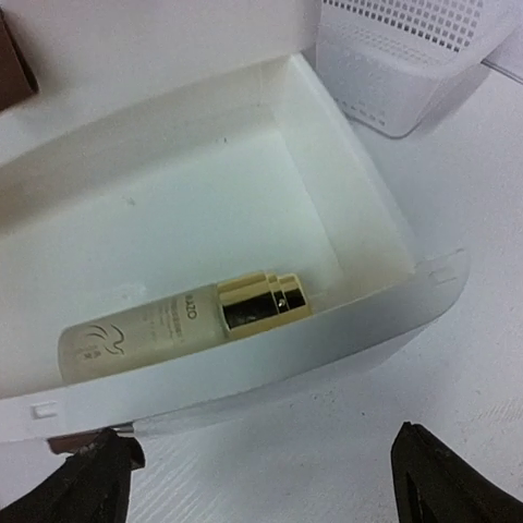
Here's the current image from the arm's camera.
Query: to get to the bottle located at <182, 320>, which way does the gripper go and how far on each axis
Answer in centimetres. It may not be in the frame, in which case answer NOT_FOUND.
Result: left: 2.9 centimetres, up: 1.0 centimetres, forward: 4.8 centimetres
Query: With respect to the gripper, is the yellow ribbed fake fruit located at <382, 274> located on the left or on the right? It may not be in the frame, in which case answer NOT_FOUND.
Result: NOT_FOUND
